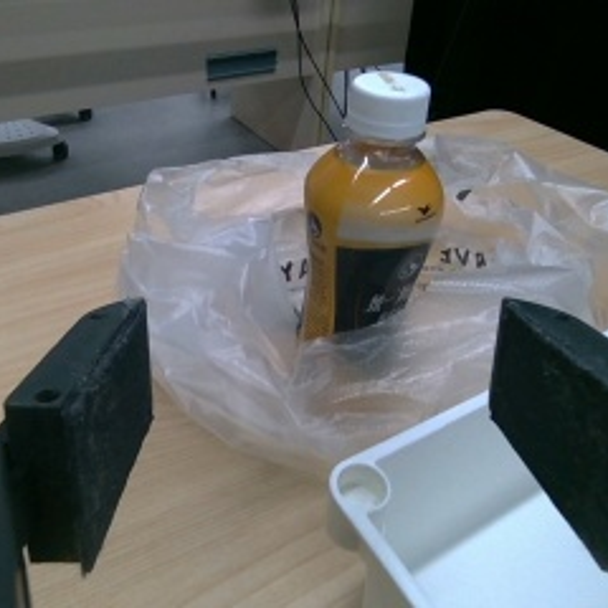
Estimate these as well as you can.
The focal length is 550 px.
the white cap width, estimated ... 1.1 in.
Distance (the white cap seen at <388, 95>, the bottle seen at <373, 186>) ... 1.3 in.
